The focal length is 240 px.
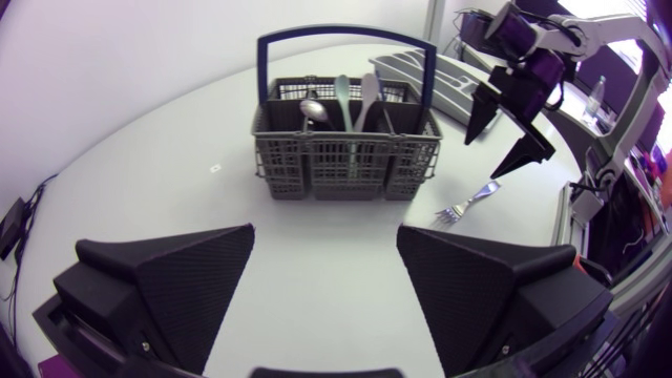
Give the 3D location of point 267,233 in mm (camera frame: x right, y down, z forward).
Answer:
(-76, 81, 295)

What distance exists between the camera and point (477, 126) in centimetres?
30.2

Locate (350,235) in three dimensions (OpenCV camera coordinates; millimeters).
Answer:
(31, 82, 295)

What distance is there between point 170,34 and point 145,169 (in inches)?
14.96

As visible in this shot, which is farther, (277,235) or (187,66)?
(187,66)

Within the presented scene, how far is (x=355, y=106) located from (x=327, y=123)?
1.82 inches

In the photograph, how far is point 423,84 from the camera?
0.278 m

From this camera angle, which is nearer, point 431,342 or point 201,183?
point 431,342

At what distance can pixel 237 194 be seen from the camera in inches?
13.29

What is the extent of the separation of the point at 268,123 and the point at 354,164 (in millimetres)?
129

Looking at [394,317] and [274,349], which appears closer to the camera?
[274,349]

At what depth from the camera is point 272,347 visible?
0.196 metres

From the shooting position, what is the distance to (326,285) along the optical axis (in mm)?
249

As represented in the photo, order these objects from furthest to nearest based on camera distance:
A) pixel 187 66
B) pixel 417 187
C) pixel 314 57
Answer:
pixel 314 57 → pixel 187 66 → pixel 417 187

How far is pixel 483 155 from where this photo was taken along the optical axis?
0.407 meters

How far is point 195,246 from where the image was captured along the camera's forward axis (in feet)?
0.199

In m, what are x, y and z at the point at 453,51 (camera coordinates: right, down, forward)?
(0.875, -0.823, 1.322)

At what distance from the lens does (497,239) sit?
27.8cm

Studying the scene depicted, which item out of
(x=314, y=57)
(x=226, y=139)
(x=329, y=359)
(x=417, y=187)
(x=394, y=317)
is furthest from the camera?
(x=314, y=57)

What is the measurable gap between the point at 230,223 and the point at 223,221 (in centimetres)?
1.2

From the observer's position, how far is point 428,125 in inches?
11.19

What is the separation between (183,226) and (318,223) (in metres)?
0.198

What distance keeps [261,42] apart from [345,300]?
0.304m
